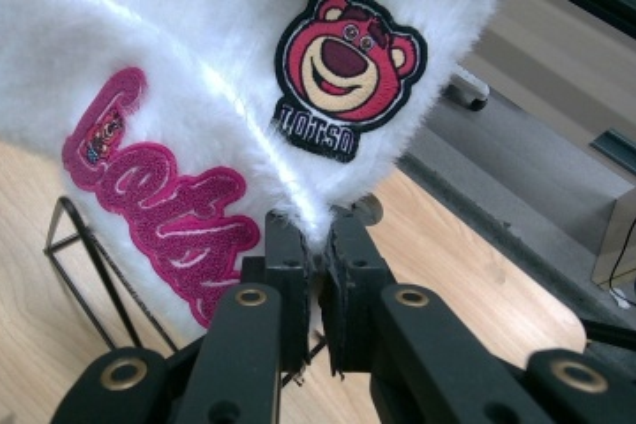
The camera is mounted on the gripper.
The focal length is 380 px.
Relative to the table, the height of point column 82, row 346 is 0.0 cm.
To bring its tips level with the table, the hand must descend 19.8 cm.
